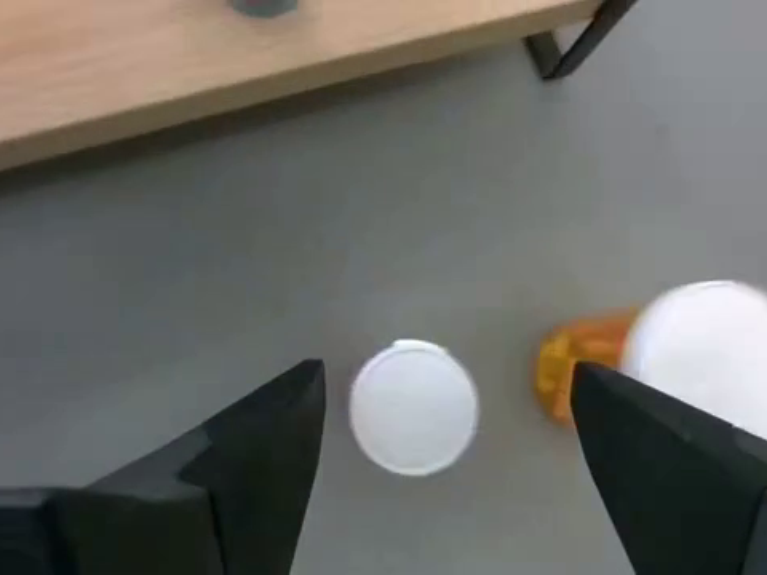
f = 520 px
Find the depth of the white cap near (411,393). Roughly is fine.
approximately 11 centimetres
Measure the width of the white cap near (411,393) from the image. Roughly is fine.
approximately 3 centimetres
